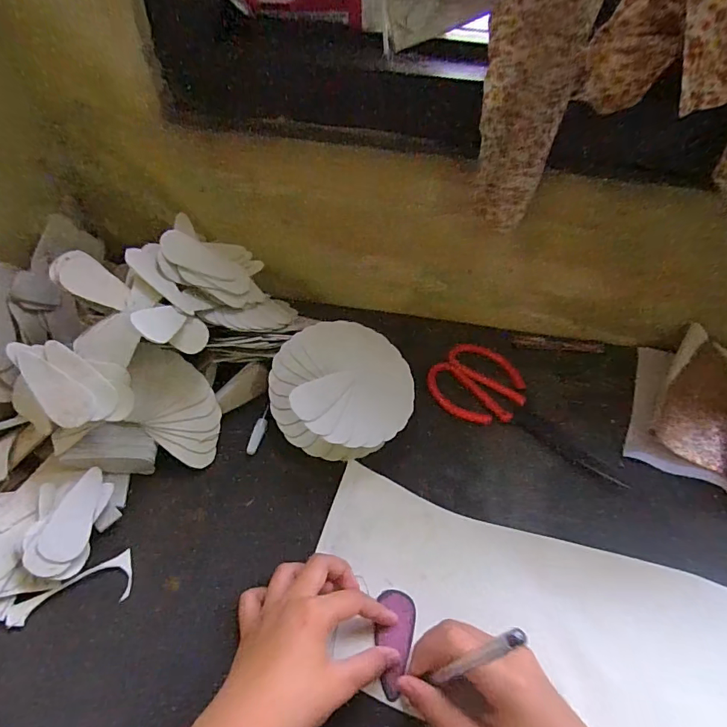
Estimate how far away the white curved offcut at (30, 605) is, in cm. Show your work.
Edges: (5, 626), (132, 565)
Physical size ≈ 10.5 cm
Size in pixels = √((132 - 5)² + (626 - 565)²) = 141 px
Focal length ≈ 450 px
Distance = focal length × physical size / size in pixels = 450 × 10.5 / 141 = 33.5 cm
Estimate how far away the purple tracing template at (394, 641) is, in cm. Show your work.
Edges: (397, 590), (389, 702)
Physical size ≈ 8.3 cm
Size in pixels = √((397 - 389)² + (702 - 590)²) = 112 px
Distance = focal length × physical size / size in pixels = 450 × 8.3 / 112 = 33.3 cm
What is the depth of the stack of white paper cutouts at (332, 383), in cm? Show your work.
Edges: (267, 391), (414, 391)
Physical size ≈ 14.2 cm
Size in pixels = 414 - 267 = 147 px
Distance = focal length × physical size / size in pixels = 450 × 14.2 / 147 = 43.5 cm
